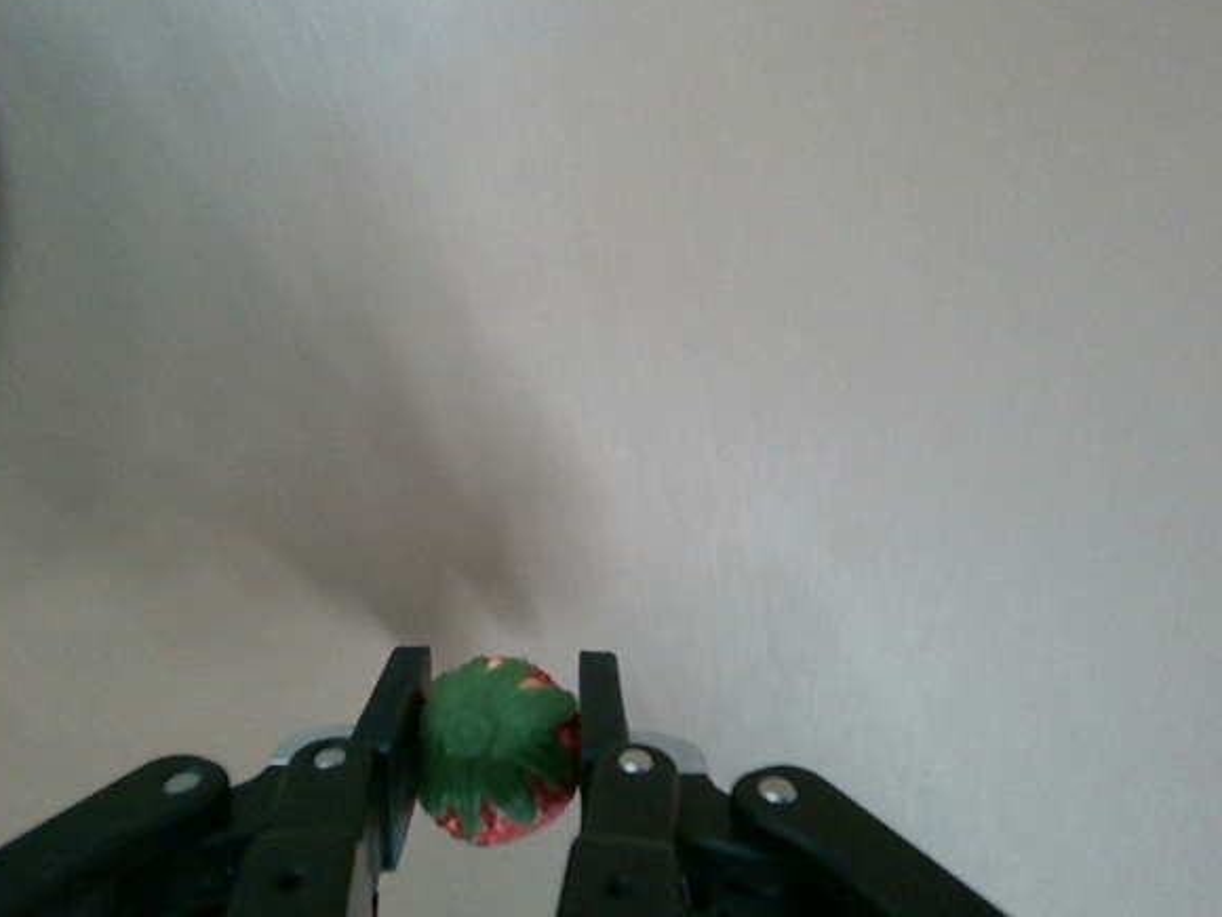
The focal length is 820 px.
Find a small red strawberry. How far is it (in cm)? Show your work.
Location: (498, 753)
Edge pixels: (496, 844), (503, 659)
Size in pixels = √((503 − 496)² + (844 − 659)²) = 185 px
True size ≈ 2.9 cm
Depth = focal length × true size / size in pixels = 820 × 2.9 / 185 = 12.9 cm
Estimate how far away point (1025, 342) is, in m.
0.19
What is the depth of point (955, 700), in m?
0.20
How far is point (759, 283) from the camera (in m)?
0.19
